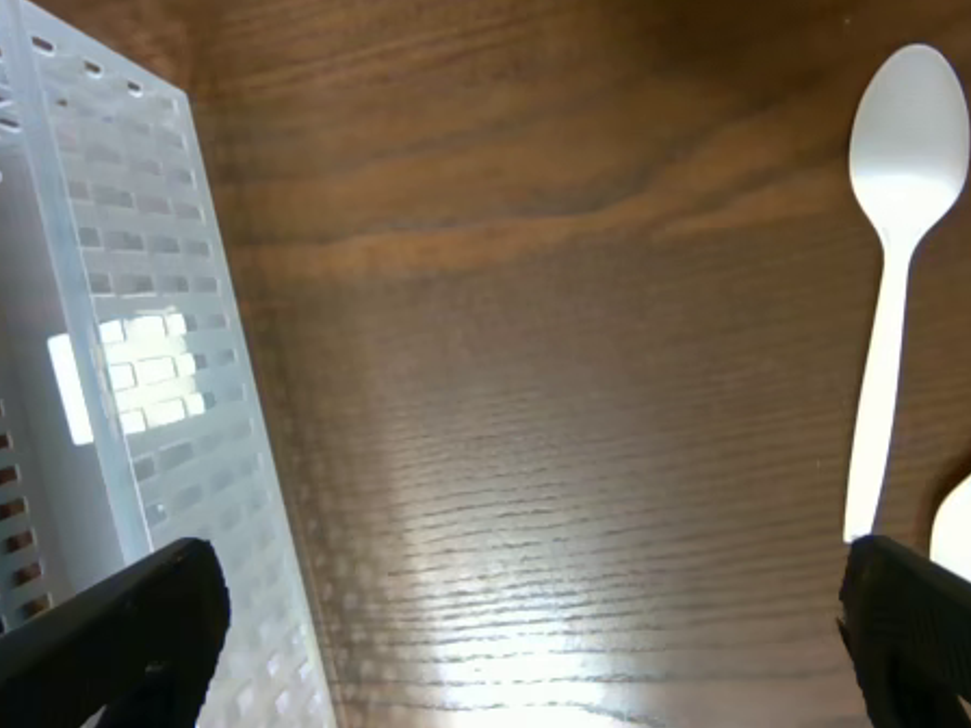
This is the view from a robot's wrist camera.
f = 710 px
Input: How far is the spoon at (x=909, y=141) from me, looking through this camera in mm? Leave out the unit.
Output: 229
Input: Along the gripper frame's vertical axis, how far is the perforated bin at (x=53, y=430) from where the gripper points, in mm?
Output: 82 down
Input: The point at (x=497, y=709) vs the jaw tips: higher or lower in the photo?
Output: lower
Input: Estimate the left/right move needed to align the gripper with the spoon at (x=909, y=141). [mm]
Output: 127 right
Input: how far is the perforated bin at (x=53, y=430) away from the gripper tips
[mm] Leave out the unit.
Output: 270
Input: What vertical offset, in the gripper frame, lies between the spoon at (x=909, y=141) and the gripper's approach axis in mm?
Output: 34 up
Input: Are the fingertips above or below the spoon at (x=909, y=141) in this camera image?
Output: below
